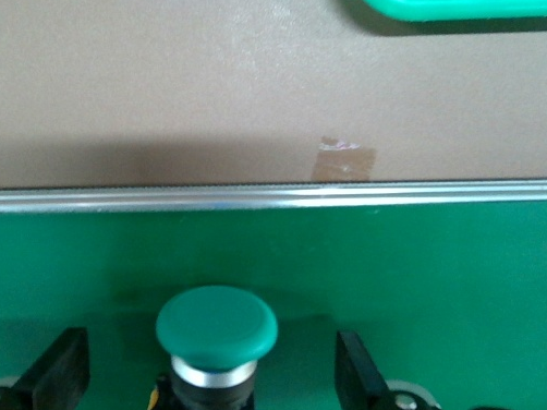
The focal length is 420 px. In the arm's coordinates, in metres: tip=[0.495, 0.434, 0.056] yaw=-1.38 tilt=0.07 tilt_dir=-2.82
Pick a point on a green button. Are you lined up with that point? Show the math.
Green button: pixel (216, 326)
Going straight down, the gripper lands at: (216, 341)
Error right in the image ~ 0.001 m
Error up in the image ~ 0.022 m
Image right, in the arm's axes = (cos(yaw), sin(yaw)) = (cos(-1.38), sin(-1.38)) = (0.190, -0.982)
Image up, in the arm's axes = (-sin(yaw), cos(yaw)) = (0.982, 0.190)
Move = error right * image right + error up * image up = 0.001 * (0.190, -0.982) + 0.022 * (0.982, 0.190) = (0.022, 0.003) m
Target = tip + move = (0.495, 0.434) + (0.022, 0.003) = (0.517, 0.437) m
Length of the move = sqrt(0.022**2 + 0.003**2) = 0.022 m
Lined up (within 0.02 m)? 0.022 >= 0.02, so no
